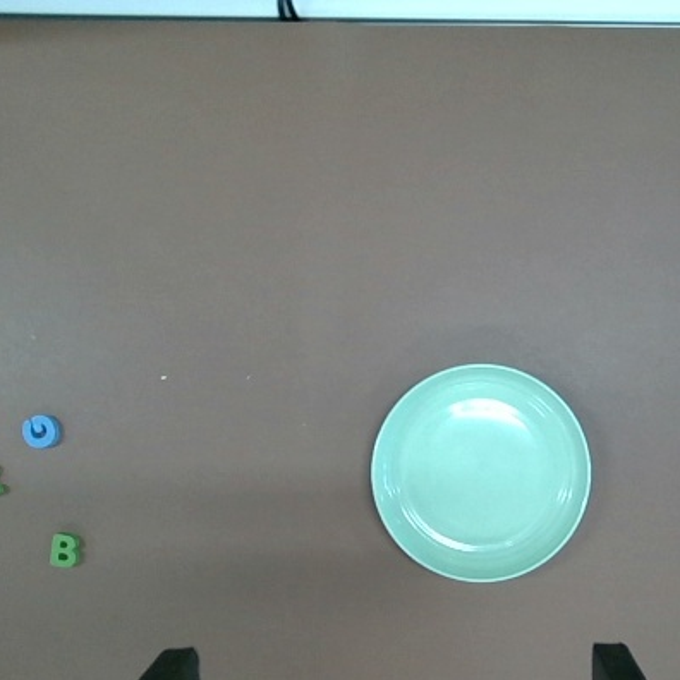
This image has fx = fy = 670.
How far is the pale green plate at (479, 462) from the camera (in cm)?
60.9
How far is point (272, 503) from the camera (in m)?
0.63
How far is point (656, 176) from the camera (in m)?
0.61
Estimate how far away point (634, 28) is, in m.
0.61
